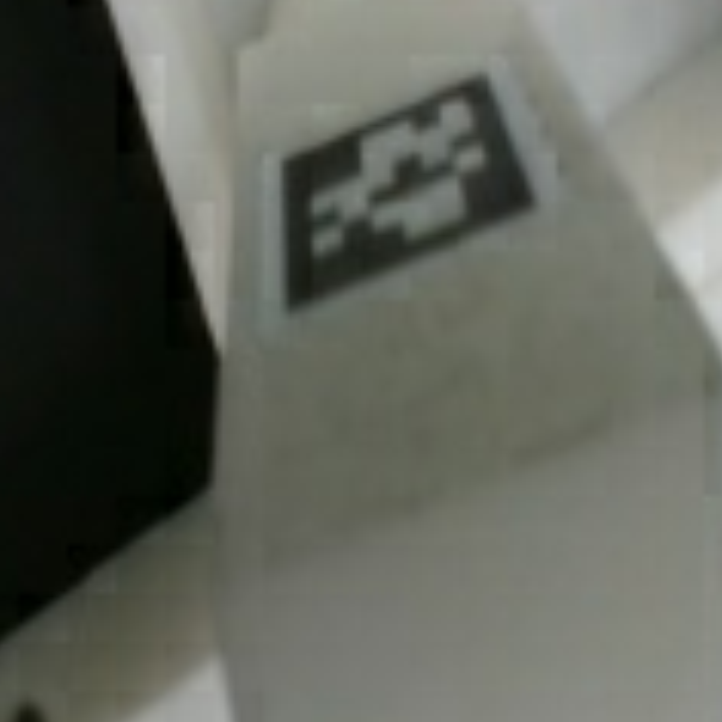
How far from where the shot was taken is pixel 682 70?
0.478 feet

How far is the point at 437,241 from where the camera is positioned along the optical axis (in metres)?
0.074

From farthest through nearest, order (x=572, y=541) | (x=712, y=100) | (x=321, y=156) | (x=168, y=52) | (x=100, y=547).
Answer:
1. (x=100, y=547)
2. (x=712, y=100)
3. (x=168, y=52)
4. (x=321, y=156)
5. (x=572, y=541)

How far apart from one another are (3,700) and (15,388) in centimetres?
2.9

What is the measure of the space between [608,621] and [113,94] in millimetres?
104

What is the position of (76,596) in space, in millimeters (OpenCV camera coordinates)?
(-48, 22, 161)

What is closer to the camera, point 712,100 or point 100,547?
point 712,100

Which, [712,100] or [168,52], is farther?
[712,100]

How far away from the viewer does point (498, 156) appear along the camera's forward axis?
0.080 m

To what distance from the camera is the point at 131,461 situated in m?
0.158

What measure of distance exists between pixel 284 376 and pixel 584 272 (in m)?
0.021

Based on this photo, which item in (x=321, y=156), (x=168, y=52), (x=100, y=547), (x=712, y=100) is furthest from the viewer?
(x=100, y=547)

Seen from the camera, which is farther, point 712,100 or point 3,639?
point 3,639

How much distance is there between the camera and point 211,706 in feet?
0.459

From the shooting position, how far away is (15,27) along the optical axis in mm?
139

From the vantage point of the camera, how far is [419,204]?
0.258ft

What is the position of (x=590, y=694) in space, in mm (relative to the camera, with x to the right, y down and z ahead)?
(14, 11, 60)

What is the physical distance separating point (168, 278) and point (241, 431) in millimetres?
89

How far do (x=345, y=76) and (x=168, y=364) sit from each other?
0.064m

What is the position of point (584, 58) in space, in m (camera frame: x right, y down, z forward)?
(0.033, -0.026, 0.146)

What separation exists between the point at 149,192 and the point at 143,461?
2.7cm

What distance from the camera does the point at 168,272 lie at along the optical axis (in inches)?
5.94

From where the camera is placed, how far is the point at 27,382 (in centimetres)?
15.3
